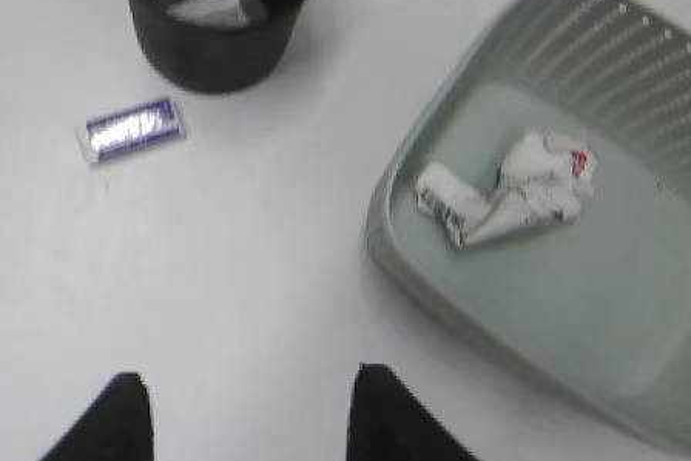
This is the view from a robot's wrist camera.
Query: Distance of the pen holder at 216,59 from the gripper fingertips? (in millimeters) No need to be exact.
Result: The distance from the fingertips to the pen holder at 216,59 is 240 mm.
